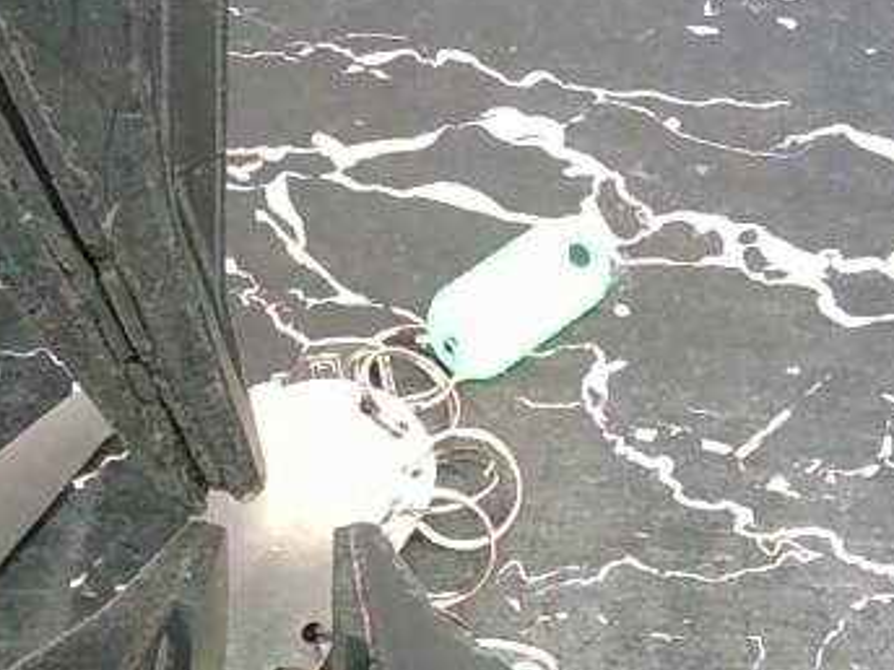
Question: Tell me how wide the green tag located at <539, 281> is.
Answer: Just about 2.2 cm.

